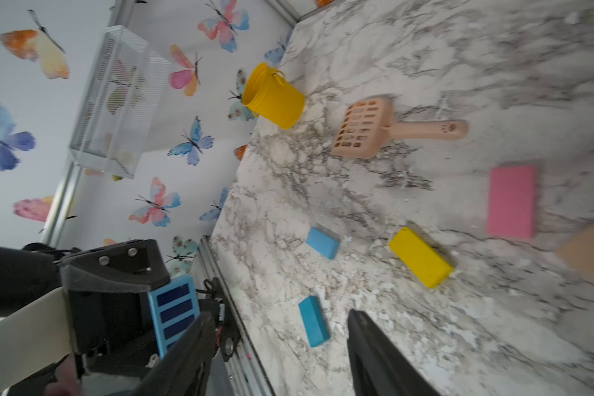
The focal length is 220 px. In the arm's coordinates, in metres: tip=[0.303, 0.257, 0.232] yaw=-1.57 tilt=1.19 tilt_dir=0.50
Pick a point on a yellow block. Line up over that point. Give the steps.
Yellow block: pixel (410, 247)
Where the gripper would land: (451, 328)
Offset right in the image ≈ -0.011 m
Offset up in the image ≈ 0.076 m
Image right, in the arm's axes = (cos(yaw), sin(yaw)) = (cos(-1.57), sin(-1.57)) = (0.001, -1.000)
Image up, in the arm's axes = (-sin(yaw), cos(yaw)) = (1.000, 0.001)
Move = offset right × image right + offset up × image up = -0.011 × (0.001, -1.000) + 0.076 × (1.000, 0.001) = (0.076, 0.011) m
Goal = tip + move = (0.303, 0.257) + (0.076, 0.011) = (0.379, 0.268) m
Distance to move = √(0.076² + 0.011²) = 0.077 m
Lined up to begin with (within 0.02 m)? 0.077 ≥ 0.02, so no
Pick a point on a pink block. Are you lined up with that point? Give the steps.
Pink block: pixel (512, 181)
Where the gripper would land: (451, 328)
Offset right in the image ≈ 0.088 m
Offset up in the image ≈ 0.113 m
Image right, in the arm's axes = (cos(yaw), sin(yaw)) = (cos(-1.57), sin(-1.57)) = (0.001, -1.000)
Image up, in the arm's axes = (-sin(yaw), cos(yaw)) = (1.000, 0.001)
Move = offset right × image right + offset up × image up = 0.088 × (0.001, -1.000) + 0.113 × (1.000, 0.001) = (0.113, -0.088) m
Goal = tip + move = (0.303, 0.257) + (0.113, -0.088) = (0.416, 0.169) m
Distance to move = √(0.113² + (-0.088)²) = 0.143 m
Lined up (within 0.02 m)? 0.143 ≥ 0.02, so no
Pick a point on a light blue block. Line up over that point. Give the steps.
Light blue block: pixel (319, 240)
Where the gripper would land: (451, 328)
Offset right in the image ≈ -0.144 m
Offset up in the image ≈ 0.117 m
Image right, in the arm's axes = (cos(yaw), sin(yaw)) = (cos(-1.57), sin(-1.57)) = (0.001, -1.000)
Image up, in the arm's axes = (-sin(yaw), cos(yaw)) = (1.000, 0.001)
Move = offset right × image right + offset up × image up = -0.144 × (0.001, -1.000) + 0.117 × (1.000, 0.001) = (0.117, 0.144) m
Goal = tip + move = (0.303, 0.257) + (0.117, 0.144) = (0.420, 0.401) m
Distance to move = √(0.117² + 0.144²) = 0.186 m
Lined up to begin with (within 0.02 m)? 0.186 ≥ 0.02, so no
